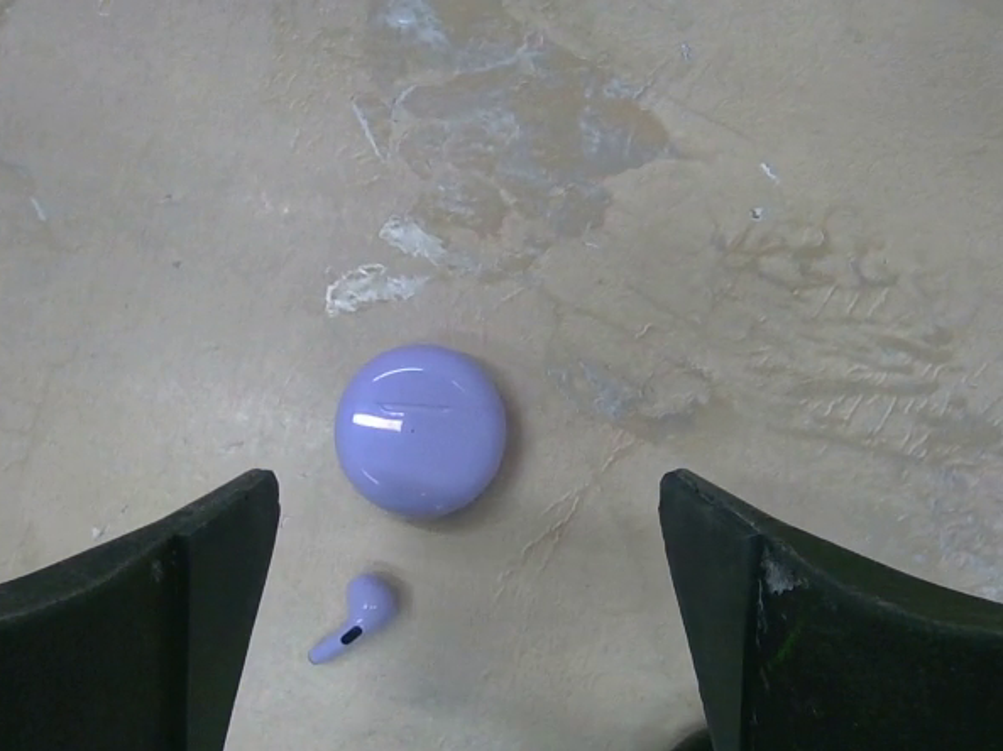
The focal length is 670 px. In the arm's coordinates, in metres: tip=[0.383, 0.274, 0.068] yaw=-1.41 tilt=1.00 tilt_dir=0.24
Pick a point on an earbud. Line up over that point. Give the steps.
Earbud: pixel (369, 596)
Spot straight below the gripper: (484, 484)
Error right in the image ~ -0.035 m
Error up in the image ~ -0.032 m
Image right, in the arm's axes = (cos(yaw), sin(yaw)) = (cos(-1.41), sin(-1.41)) = (0.160, -0.987)
Image up, in the arm's axes = (-sin(yaw), cos(yaw)) = (0.987, 0.160)
Move = error right * image right + error up * image up = -0.035 * (0.160, -0.987) + (-0.032) * (0.987, 0.160) = (-0.037, 0.029) m
Goal = tip + move = (0.383, 0.274) + (-0.037, 0.029) = (0.346, 0.303) m
Distance to move = sqrt((-0.037)**2 + 0.029**2) = 0.047 m
Lined up already (within 0.02 m)? 0.047 >= 0.02, so no
